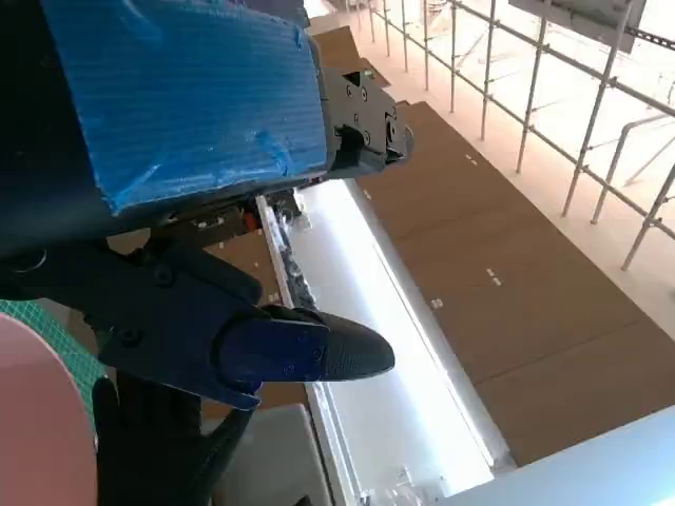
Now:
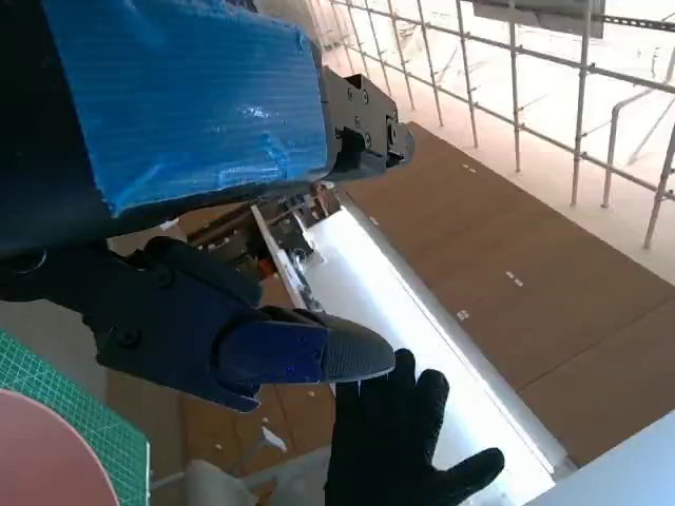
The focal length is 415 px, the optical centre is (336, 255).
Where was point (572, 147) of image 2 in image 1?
[575, 157]
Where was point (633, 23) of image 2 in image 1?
[663, 44]
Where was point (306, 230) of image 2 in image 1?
[297, 192]
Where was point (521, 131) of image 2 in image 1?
[529, 132]
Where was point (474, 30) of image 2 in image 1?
[504, 18]
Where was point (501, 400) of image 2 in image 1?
[458, 390]
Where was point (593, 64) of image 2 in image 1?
[614, 78]
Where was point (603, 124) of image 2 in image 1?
[611, 141]
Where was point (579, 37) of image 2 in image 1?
[607, 48]
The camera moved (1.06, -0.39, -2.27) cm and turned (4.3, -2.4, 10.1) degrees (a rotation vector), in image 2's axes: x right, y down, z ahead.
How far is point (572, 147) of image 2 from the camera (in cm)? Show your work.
Same point in image 1: (575, 157)
Lens distortion: small
With the camera's turn undone = (575, 157) rotated by (-4.3, 2.4, -10.1) degrees = (575, 145)
Parallax in x = 575 - 572 = 3 px, too small to triangulate
Depth by eye ~ 294.6 cm
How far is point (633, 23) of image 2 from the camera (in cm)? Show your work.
Same point in image 1: (663, 44)
Lens distortion: small
With the camera's turn undone = (663, 44) rotated by (-4.3, 2.4, -10.1) degrees = (638, 21)
Parallax in x = 638 - 633 = 5 px, too small to triangulate
Depth by eye ~ 224.2 cm
